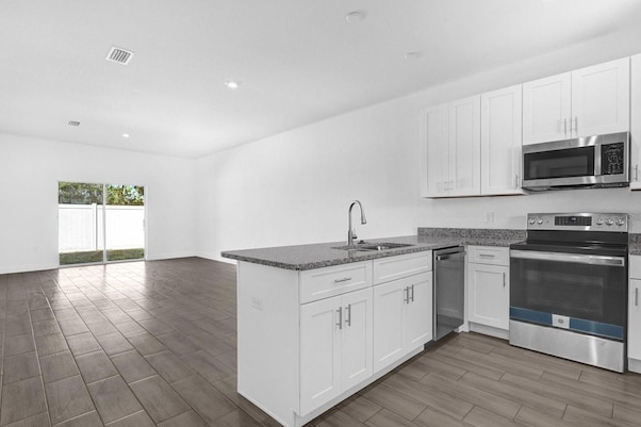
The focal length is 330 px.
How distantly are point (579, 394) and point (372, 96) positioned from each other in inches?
146

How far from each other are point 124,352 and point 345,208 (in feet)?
11.0

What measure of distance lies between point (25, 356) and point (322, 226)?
3.82 meters

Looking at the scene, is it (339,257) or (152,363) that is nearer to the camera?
(339,257)

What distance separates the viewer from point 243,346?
6.97 feet

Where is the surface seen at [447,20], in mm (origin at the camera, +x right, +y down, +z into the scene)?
(1044, -1575, 2728)

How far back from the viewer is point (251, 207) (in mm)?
7142

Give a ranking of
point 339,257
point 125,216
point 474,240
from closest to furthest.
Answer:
point 339,257, point 474,240, point 125,216

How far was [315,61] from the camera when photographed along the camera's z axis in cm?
347

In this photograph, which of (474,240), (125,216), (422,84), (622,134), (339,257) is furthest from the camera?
(125,216)

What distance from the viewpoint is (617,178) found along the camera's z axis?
2.53 m

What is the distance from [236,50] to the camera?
326cm

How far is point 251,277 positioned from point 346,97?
10.5ft

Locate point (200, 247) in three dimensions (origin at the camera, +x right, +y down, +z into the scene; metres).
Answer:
(-3.23, 0.92, 9.07)

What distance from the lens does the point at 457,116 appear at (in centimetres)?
347

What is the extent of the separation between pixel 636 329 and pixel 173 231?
29.4 feet

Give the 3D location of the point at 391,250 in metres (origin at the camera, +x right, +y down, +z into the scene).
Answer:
(0.50, 0.26, 2.35)

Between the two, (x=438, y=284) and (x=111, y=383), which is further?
(x=438, y=284)

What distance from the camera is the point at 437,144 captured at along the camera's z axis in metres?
3.64

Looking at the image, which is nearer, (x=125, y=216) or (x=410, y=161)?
(x=410, y=161)

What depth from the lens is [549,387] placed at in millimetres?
2229

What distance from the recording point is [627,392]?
215 cm

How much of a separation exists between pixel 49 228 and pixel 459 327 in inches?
317
